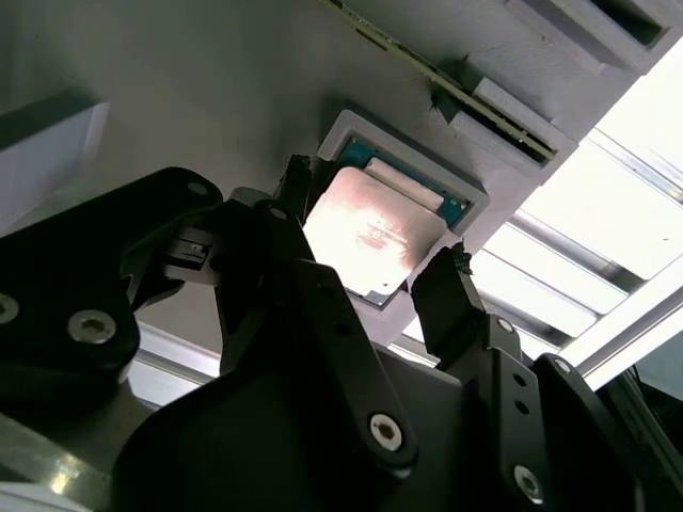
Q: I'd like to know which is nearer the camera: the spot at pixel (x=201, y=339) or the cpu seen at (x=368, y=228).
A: The cpu seen at (x=368, y=228).
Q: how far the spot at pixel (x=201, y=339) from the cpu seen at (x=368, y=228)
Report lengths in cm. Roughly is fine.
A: 11 cm.
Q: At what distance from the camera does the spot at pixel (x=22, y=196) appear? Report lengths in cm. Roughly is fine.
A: 12 cm.
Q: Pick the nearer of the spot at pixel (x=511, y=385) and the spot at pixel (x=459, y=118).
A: The spot at pixel (x=511, y=385).
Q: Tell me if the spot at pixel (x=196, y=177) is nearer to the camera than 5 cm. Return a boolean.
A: False
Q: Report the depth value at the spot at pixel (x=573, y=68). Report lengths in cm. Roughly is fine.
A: 13 cm.
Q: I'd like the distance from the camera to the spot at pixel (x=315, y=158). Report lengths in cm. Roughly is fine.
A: 15 cm.
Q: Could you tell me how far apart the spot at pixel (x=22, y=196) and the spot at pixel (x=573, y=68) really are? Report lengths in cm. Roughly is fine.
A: 17 cm.
